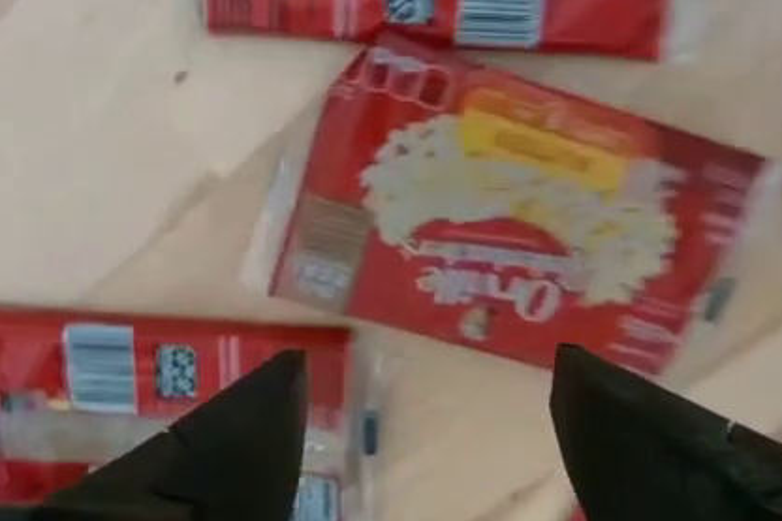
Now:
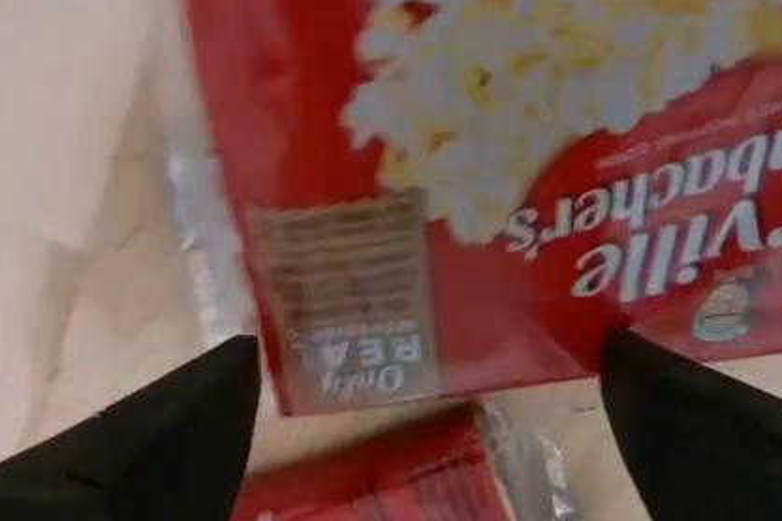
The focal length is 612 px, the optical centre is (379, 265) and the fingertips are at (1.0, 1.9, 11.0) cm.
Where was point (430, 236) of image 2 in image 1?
[370, 235]
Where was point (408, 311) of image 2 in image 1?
[348, 262]
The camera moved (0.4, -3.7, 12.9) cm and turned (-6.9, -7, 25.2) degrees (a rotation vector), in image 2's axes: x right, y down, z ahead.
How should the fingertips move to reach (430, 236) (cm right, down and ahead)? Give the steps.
Match in image 1: (370, 235)
Lens distortion: small
Corrected for the turn = (370, 235) rotated by (6.9, 7, -25.2) degrees = (415, 153)
Disparity in y = 153 − 236 = -83 px
Pixels from centre = 153 − 265 = -112 px
Depth = (focal length × move down − pixels from centre × move ahead) ÷ disparity = (612 × (-3.7) − (-112) × 12.9) ÷ (-83) = (-2264.4 − (-1444.8)) ÷ (-83) = -819.6 ÷ (-83) = 9.9 cm
Right of the camera = (x − centre x) × depth ÷ focal length = (430 − 379) × 9.9 ÷ 612 = 0.8 cm
Down from the camera = (y − centre y) × depth ÷ focal length = (236 − 265) × 9.9 ÷ 612 = -0.5 cm
From the fingertips = (right, down, depth) − fingertips = (0.8, -0.5, 9.9) − (1.0, 1.9, 11.0) = (-0.2, -2.4, -1.1) cm
Between the fingers? no
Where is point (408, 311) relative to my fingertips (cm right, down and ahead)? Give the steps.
Match in image 1: (348, 262)
Lens distortion: small
Corrected for the turn = (348, 262) rotated by (6.9, 7, -25.2) degrees = (406, 187)
Disparity in y = 187 − 311 = -124 px
Pixels from centre = 187 − 265 = -78 px
Depth = (focal length × move down − pixels from centre × move ahead) ÷ disparity = (612 × (-3.7) − (-78) × 12.9) ÷ (-124) = (-2264.4 − (-1006.2)) ÷ (-124) = -1258.2 ÷ (-124) = 10.1 cm
Right of the camera = (x − centre x) × depth ÷ focal length = (408 − 379) × 10.1 ÷ 612 = 0.5 cm
Down from the camera = (y − centre y) × depth ÷ focal length = (311 − 265) × 10.1 ÷ 612 = 0.8 cm
From the fingertips = (right, down, depth) − fingertips = (0.5, 0.8, 10.1) − (1.0, 1.9, 11.0) = (-0.5, -1.1, -0.9) cm
Between the fingers? maybe
